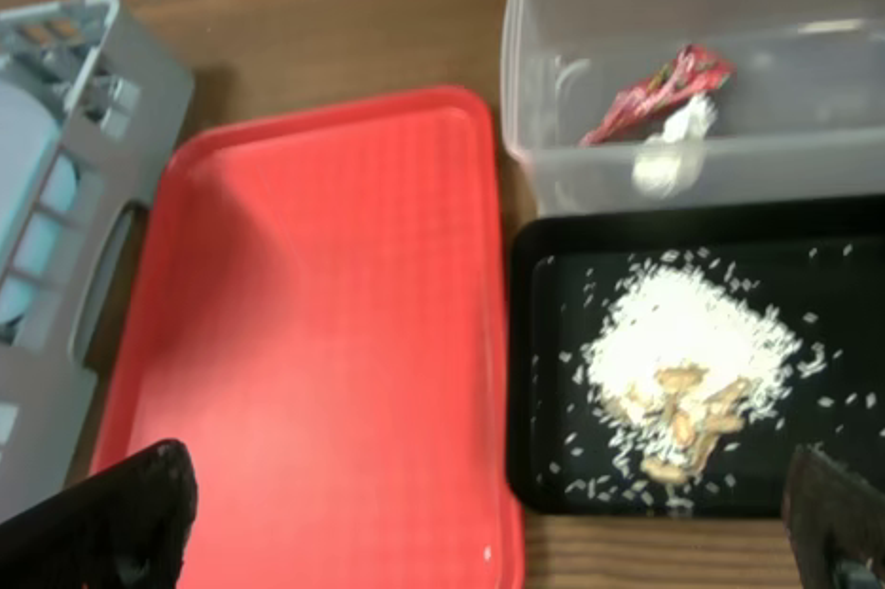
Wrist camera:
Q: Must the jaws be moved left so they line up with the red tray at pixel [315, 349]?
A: Yep
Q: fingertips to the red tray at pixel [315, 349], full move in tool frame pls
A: Left: 128 mm; down: 182 mm; forward: 303 mm
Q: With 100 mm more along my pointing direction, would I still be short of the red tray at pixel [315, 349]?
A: Yep
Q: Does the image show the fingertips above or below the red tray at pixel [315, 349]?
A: Below
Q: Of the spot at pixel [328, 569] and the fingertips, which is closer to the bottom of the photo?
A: The spot at pixel [328, 569]
